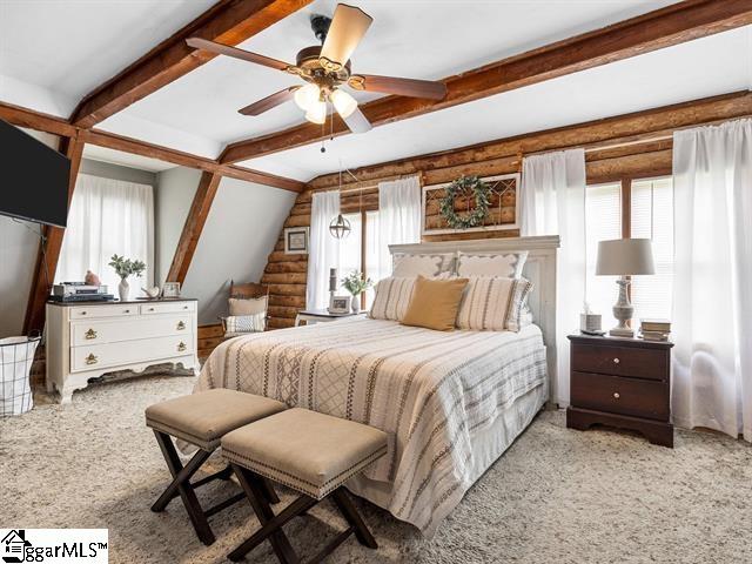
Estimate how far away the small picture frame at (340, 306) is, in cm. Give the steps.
Edge pixels: (328, 307), (351, 307)
Actual size ≈ 23.4 cm
Apparent size = 351 − 328 = 23 px
Focal length ≈ 410 px
Depth = focal length × actual size / apparent size = 410 × 23.4 / 23 = 417.1 cm
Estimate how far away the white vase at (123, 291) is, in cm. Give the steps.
Edge pixels: (123, 279), (123, 301)
Actual size ≈ 22.7 cm
Apparent size = 301 − 279 = 22 px
Depth = focal length × actual size / apparent size = 410 × 22.7 / 22 = 423.0 cm
